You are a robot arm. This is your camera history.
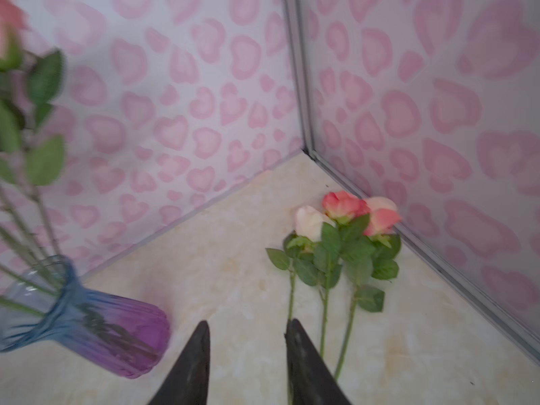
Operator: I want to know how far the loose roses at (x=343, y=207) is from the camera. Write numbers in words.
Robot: forty-one centimetres
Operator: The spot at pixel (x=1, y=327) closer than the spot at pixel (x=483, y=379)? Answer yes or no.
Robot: yes
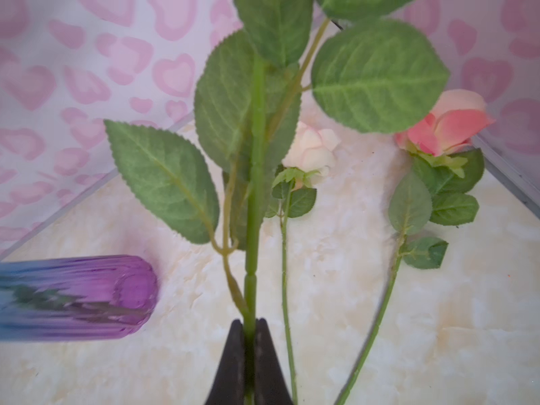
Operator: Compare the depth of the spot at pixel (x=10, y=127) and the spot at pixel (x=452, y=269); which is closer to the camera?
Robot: the spot at pixel (x=452, y=269)
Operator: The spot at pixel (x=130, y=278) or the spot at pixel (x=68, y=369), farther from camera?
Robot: the spot at pixel (x=68, y=369)
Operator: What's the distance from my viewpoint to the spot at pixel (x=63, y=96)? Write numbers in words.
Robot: thirty-one centimetres
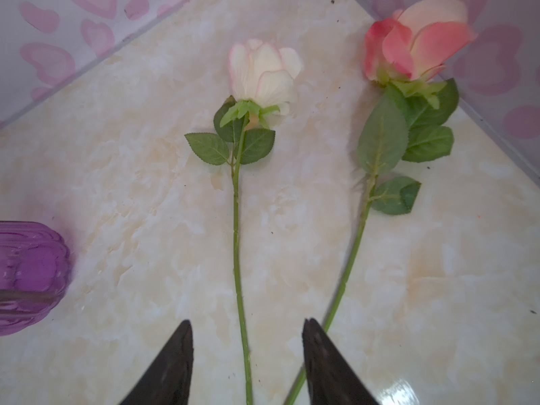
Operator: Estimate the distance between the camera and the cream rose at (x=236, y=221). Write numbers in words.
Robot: twenty-three centimetres
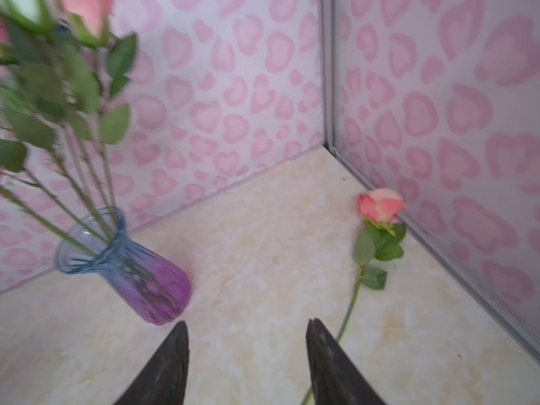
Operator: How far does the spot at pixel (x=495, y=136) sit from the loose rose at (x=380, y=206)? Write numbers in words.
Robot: seventeen centimetres
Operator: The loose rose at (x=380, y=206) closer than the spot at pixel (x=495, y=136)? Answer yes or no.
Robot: no
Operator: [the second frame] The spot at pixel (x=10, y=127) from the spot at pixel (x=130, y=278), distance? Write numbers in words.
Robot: twenty-nine centimetres
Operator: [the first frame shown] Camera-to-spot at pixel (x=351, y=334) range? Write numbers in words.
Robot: thirty-four centimetres
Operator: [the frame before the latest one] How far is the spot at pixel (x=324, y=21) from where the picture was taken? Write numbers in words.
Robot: twenty-eight centimetres
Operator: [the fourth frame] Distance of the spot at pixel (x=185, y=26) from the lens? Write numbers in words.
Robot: forty centimetres
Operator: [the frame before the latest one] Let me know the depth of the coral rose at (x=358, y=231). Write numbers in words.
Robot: twenty-one centimetres
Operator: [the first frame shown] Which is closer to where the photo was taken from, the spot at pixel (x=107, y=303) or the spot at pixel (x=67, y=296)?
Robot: the spot at pixel (x=67, y=296)
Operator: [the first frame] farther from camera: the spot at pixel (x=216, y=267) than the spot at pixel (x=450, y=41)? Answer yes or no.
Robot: yes
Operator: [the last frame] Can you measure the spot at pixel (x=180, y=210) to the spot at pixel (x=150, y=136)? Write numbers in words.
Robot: twenty-one centimetres
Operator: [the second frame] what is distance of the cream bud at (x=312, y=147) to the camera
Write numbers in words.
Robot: twenty-eight centimetres
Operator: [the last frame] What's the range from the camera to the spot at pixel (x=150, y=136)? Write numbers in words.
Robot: forty-nine centimetres
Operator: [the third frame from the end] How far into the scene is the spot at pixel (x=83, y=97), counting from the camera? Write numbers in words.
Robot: thirty-two centimetres
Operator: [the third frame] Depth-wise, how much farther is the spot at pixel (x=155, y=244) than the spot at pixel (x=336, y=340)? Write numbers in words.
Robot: three centimetres
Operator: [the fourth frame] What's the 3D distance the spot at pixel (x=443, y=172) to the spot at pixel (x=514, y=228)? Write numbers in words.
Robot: eleven centimetres
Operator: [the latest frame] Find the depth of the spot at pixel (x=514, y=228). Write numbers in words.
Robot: thirty-four centimetres
